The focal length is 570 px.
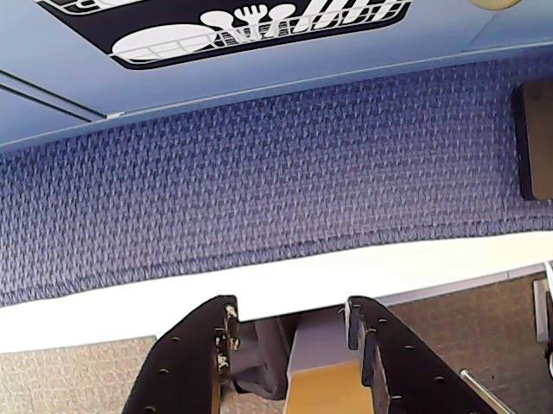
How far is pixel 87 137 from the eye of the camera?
35.7cm

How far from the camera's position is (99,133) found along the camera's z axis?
35.7 cm

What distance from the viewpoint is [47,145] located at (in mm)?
359
